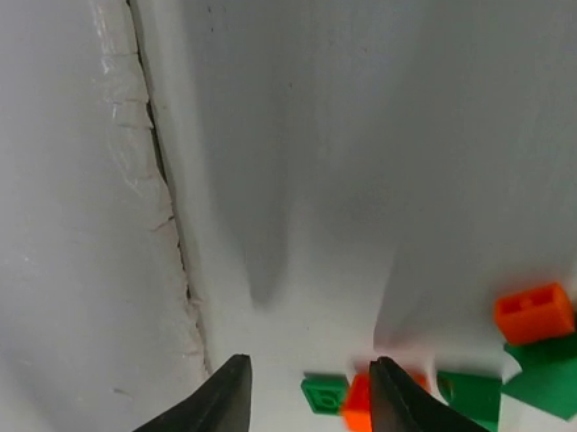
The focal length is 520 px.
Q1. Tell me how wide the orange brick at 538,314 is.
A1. 1.7 cm.

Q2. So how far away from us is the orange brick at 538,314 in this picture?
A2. 11.9 cm.

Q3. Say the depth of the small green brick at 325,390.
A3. 17.6 cm.

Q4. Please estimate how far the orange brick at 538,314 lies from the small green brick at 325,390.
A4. 8.0 cm.

